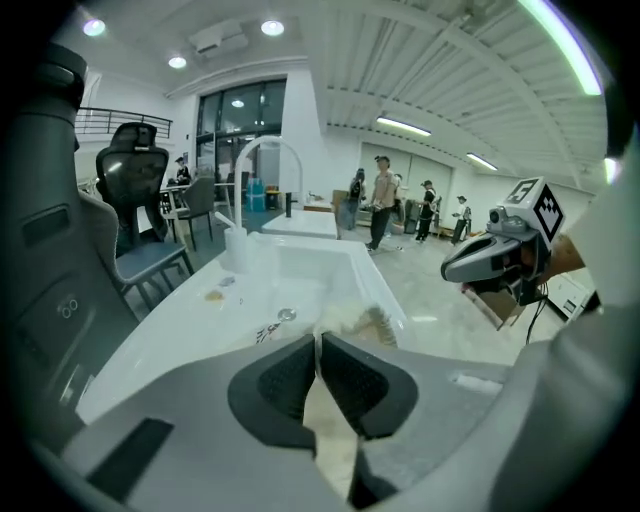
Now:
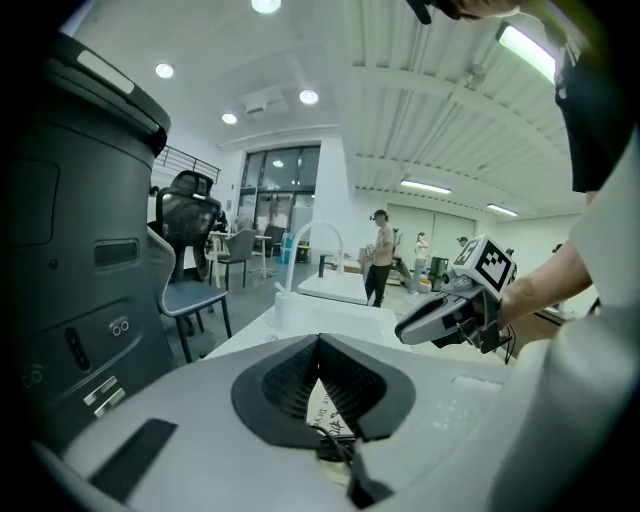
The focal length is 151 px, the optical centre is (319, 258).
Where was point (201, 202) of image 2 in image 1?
[145, 154]
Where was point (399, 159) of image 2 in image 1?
[376, 94]
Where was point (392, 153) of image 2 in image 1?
[369, 87]
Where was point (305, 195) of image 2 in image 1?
[270, 135]
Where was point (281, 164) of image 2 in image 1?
[241, 104]
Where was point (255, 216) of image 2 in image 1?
[216, 165]
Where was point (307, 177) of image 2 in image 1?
[272, 115]
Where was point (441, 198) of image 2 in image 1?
[420, 141]
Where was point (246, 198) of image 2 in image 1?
[204, 146]
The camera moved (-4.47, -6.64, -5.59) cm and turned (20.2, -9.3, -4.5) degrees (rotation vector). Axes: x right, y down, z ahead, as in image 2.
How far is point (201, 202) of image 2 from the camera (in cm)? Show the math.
In image 1: (145, 154)
Lens distortion: too large to triangulate
Estimated depth ≈ 85.5 cm
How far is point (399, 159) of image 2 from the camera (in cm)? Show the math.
In image 1: (376, 94)
Lens distortion: too large to triangulate
Estimated depth ≈ 244.9 cm
